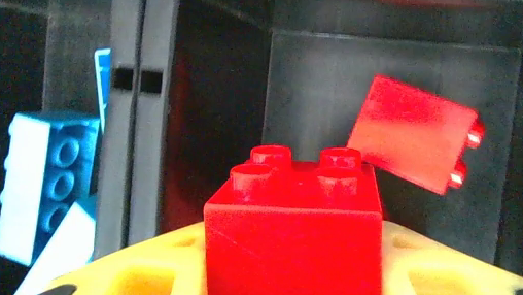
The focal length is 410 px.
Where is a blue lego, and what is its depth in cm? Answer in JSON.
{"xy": [49, 159], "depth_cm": 18.0}
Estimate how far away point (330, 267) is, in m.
0.069
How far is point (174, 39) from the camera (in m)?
0.108
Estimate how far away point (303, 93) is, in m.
0.173
